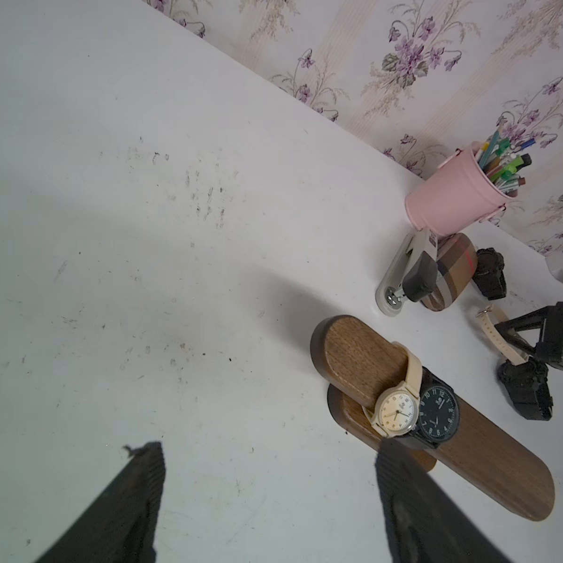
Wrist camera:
Q: Is the arm lined up on the cream watch at [392, 413], give or take 5 centimeters?
1: No 2: Yes
A: 1: No
Q: The stapler: how far in front of the fingers, along the direction the hand points?
1: 16.8 centimeters 2: 26.3 centimeters
A: 2: 26.3 centimeters
Q: Is the dark-dialled watch at [435, 414] to the gripper's left or to its right?
1: right 2: left
A: 1: right
Q: Left or right: where is the stapler relative to the jaws?
1: left 2: right
A: 2: right
Q: How far must the jaws travel forward to reach the level of the cream watch at [392, 413]?
1: 10.2 centimeters 2: 17.9 centimeters
A: 1: 10.2 centimeters
